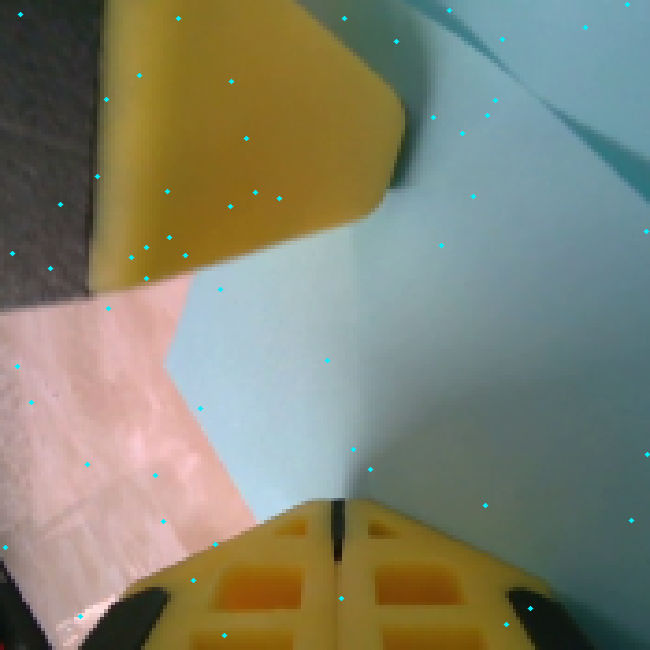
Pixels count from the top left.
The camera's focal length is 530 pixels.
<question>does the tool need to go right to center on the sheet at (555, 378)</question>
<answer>Yes</answer>
